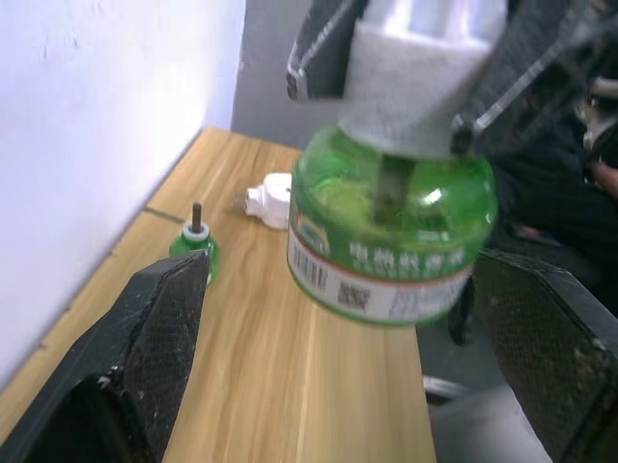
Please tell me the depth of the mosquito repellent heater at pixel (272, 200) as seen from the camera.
Roughly 0.405 metres from the viewpoint.
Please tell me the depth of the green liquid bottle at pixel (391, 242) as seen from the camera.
Roughly 0.082 metres from the viewpoint.
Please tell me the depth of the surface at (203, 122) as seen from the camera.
Roughly 0.563 metres from the viewpoint.
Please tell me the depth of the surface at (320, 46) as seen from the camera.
Roughly 0.070 metres from the viewpoint.
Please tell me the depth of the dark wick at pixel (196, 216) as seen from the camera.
Roughly 0.313 metres from the viewpoint.
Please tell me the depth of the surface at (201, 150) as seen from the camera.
Roughly 0.516 metres from the viewpoint.
